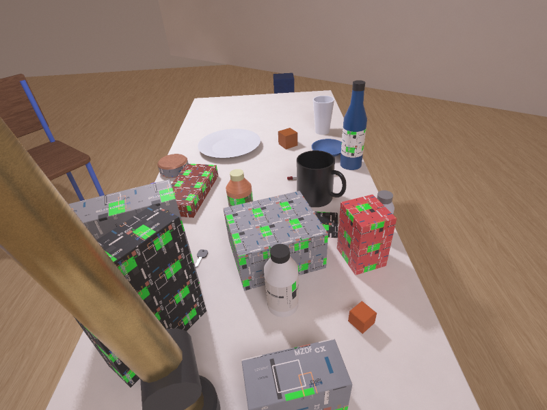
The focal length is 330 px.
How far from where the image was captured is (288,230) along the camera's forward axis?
60.4 centimetres

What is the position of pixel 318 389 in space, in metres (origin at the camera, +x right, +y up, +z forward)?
(0.054, -0.220, 0.397)

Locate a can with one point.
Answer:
[171,165]

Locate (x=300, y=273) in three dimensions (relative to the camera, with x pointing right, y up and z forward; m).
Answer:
(0.051, -0.131, 0.634)

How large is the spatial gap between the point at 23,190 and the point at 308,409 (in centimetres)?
39.4

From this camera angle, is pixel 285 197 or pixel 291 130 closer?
pixel 285 197

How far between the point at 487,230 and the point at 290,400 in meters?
1.879

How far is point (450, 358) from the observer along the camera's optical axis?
49.6 centimetres

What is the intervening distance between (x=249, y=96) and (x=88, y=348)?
1163mm

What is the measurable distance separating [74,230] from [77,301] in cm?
5.7

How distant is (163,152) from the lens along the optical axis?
9.235 ft

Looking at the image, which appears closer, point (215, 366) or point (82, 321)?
point (82, 321)

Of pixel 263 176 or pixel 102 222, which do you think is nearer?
pixel 102 222

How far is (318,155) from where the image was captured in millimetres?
810

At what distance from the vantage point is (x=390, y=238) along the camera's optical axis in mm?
597

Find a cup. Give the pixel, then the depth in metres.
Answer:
[323, 113], 1.057 metres

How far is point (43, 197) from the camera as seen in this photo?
0.209m

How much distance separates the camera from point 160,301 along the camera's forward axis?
47.8 centimetres

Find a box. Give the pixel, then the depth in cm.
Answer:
[365, 234], 56.9 cm

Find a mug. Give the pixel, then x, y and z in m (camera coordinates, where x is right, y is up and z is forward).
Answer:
(318, 179), at (0.101, 0.058, 0.752)

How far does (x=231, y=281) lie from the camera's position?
0.634 meters
